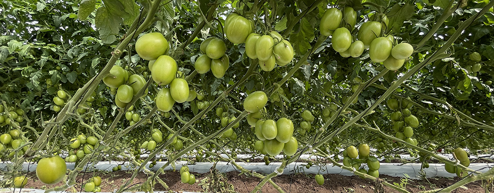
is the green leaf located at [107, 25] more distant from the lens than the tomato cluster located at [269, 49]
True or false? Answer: True
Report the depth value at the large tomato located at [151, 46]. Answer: That's 57.9 centimeters.
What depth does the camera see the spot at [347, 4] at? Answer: About 62.4 centimeters from the camera.
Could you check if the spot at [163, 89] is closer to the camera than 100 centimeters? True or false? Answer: True
